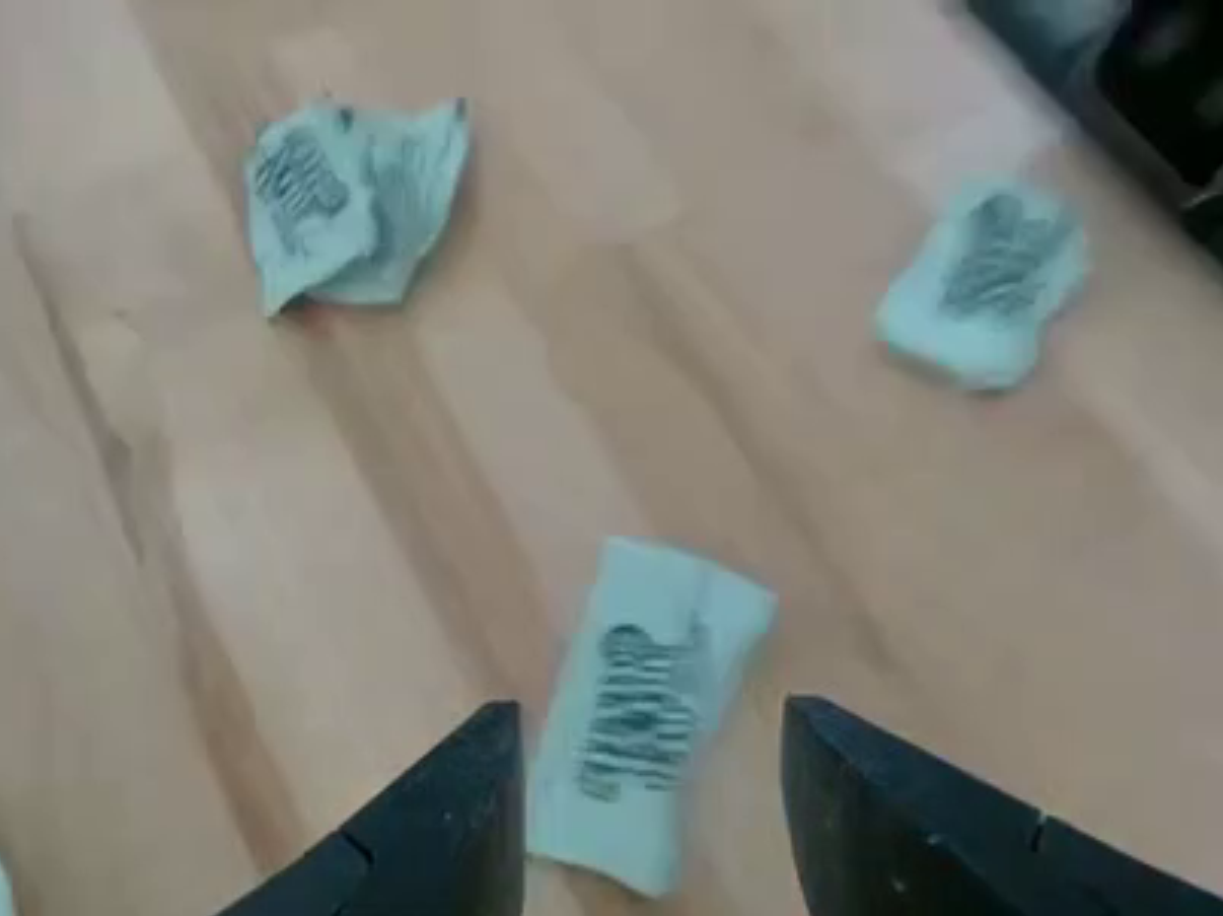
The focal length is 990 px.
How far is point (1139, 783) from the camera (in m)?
0.174
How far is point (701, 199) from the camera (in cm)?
23.1
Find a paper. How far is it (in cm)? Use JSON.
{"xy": [679, 613], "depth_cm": 18.8}
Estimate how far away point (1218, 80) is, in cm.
19.3
